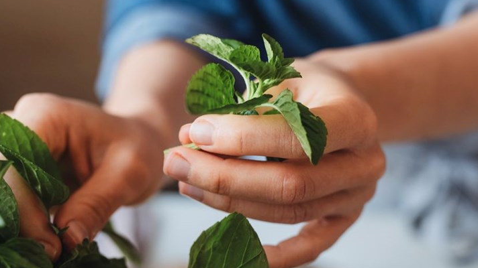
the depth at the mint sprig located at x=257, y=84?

Estimated at 19.2 in.

